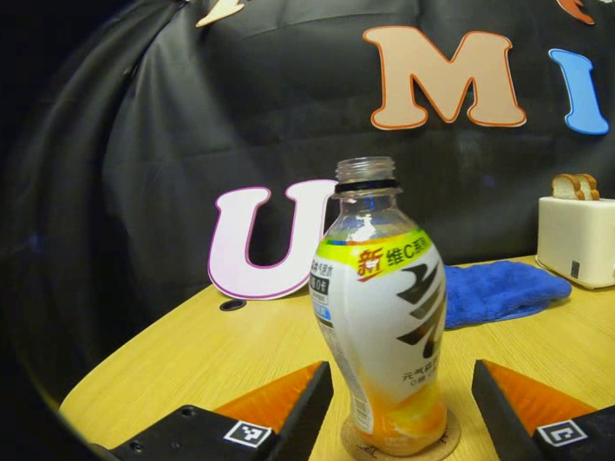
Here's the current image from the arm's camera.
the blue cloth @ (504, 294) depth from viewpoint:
11.1 inches
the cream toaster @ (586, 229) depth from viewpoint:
9.8 inches
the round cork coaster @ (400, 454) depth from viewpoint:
4.2 inches
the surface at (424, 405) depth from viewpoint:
3.9 inches
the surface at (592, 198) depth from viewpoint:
11.0 inches
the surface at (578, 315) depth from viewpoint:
7.9 inches
